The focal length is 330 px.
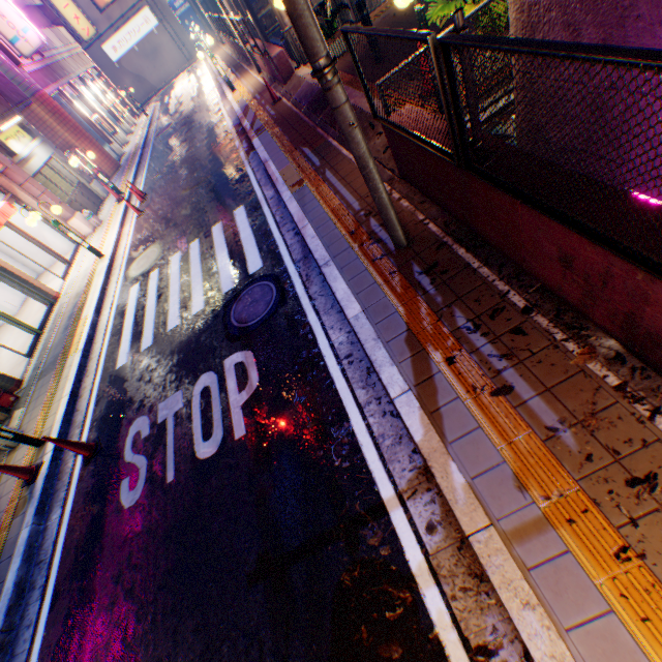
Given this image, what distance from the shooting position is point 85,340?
851cm

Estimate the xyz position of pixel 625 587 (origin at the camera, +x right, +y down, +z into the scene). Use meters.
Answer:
(1.91, 1.66, 2.15)

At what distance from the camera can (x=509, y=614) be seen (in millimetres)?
2330

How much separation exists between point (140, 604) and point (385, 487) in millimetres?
3355

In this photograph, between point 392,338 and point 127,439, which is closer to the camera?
point 392,338

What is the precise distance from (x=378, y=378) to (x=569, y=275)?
7.19ft

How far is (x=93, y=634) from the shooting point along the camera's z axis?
13.3 feet

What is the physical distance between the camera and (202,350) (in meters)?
6.20

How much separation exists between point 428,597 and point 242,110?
649 inches

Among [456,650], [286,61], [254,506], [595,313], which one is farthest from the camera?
[286,61]

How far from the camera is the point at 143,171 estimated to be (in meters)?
17.7

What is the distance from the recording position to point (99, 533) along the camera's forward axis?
193 inches

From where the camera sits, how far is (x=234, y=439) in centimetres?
466

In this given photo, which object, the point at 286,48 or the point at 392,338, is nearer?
the point at 392,338

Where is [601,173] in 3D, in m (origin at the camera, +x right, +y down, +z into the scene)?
(3.35, -1.95, 4.10)

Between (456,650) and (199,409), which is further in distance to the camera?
(199,409)

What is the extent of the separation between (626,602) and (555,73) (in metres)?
5.11

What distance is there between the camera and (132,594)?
409 cm

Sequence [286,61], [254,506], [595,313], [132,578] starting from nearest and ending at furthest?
1. [595,313]
2. [254,506]
3. [132,578]
4. [286,61]

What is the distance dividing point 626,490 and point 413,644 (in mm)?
2013

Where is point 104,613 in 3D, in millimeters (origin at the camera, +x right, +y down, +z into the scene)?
(-2817, 3526, 4125)

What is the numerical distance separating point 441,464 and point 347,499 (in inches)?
43.2

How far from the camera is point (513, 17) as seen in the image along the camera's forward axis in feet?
13.0
